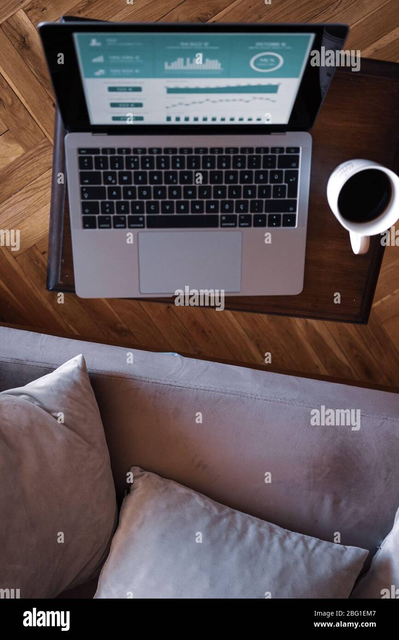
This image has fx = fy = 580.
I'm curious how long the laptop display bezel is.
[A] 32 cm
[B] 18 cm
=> A
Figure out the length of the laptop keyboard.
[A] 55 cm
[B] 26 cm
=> B
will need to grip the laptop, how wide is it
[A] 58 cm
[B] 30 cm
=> B
